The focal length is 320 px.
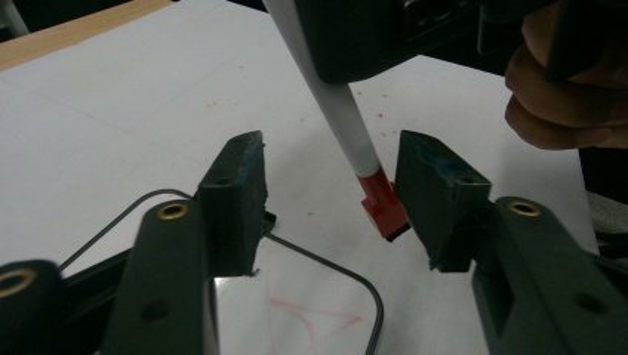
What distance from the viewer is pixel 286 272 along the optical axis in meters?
0.178

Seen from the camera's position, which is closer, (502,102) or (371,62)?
(371,62)

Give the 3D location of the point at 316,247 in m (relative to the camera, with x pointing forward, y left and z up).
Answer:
(0.194, -0.001, -0.042)

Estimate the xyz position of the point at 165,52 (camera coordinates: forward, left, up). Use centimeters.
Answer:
(34.7, 16.2, 13.6)

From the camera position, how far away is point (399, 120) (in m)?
0.295

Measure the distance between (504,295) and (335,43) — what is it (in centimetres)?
6.5

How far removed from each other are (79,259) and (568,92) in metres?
0.242

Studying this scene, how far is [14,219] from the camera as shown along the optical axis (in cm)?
18.8

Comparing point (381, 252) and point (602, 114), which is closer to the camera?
point (602, 114)

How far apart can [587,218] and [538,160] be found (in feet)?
0.201

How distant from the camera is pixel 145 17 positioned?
408 millimetres

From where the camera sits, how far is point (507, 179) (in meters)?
0.254

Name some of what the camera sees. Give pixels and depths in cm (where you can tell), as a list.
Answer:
- marker [336, 120]
- small whiteboard [326, 311]: 16.5 cm

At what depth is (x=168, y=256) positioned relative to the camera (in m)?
0.061

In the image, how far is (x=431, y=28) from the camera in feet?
0.237

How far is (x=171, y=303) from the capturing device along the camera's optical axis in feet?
0.169

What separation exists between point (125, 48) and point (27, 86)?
10.1 cm

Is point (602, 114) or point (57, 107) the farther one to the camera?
point (57, 107)
